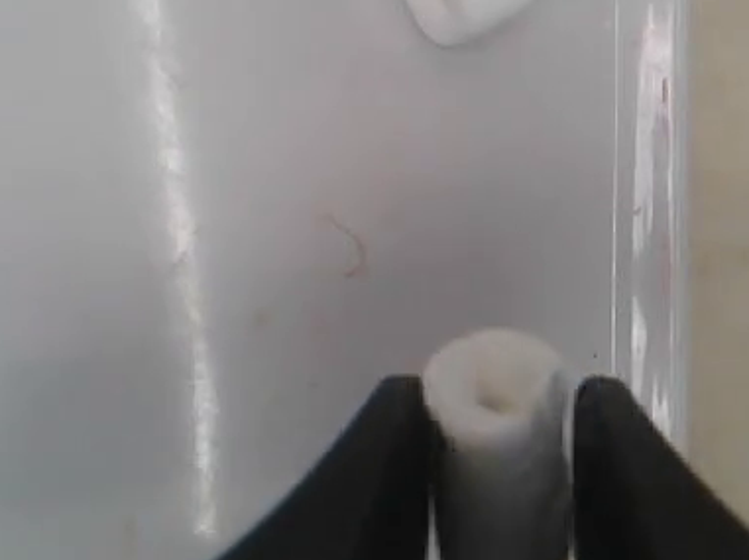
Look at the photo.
lateral/vertical alignment correction for the tray seen at 69,254 -> The move is 7.1 centimetres to the left and 0.7 centimetres up.
Looking down the gripper's axis, how far ahead of the tips is the tray seen at 69,254? -> 4.3 centimetres.
